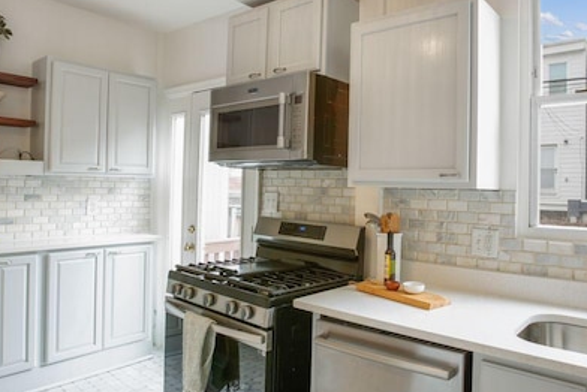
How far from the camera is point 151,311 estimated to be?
381 centimetres

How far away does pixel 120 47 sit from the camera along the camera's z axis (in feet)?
12.7

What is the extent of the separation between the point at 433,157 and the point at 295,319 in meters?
0.91

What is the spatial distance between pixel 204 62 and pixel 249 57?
1.14 metres

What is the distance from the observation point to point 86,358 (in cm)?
343

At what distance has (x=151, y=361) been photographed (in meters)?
3.70

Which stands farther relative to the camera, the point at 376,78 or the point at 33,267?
the point at 33,267

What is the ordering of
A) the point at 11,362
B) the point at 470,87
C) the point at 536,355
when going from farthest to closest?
the point at 11,362 → the point at 470,87 → the point at 536,355

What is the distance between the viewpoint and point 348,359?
5.68ft

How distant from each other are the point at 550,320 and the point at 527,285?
23cm

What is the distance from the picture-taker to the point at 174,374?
2375mm

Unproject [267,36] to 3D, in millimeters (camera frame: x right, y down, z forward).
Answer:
(-136, -909, 2559)

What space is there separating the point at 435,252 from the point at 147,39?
10.4 ft

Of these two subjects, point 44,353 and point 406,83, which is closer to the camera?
point 406,83

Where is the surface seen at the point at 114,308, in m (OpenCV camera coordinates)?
(-1.30, 0.83, 3.55)

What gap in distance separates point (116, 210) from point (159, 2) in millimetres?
1682

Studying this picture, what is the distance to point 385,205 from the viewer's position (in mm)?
2372

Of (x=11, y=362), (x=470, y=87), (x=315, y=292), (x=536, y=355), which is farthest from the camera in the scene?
(x=11, y=362)

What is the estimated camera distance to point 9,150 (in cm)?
339

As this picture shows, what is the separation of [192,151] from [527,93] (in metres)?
2.59

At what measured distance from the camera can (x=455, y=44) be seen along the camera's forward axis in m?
1.79

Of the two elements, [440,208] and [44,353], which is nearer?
[440,208]

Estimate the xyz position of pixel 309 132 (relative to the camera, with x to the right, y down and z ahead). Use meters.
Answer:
(0.09, -0.31, 2.15)
